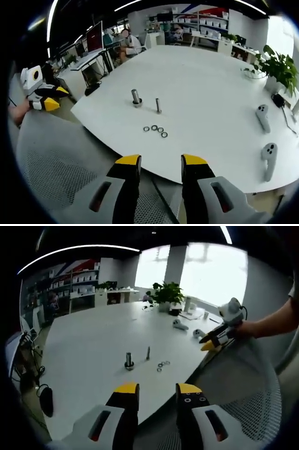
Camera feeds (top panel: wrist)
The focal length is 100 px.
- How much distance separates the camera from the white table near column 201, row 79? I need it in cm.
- 44.1 cm.
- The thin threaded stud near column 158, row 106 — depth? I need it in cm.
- 30.6 cm.
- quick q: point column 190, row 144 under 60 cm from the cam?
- Yes.
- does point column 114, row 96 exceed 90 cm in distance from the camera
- No.
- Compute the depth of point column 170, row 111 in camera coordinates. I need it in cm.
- 33.1 cm.
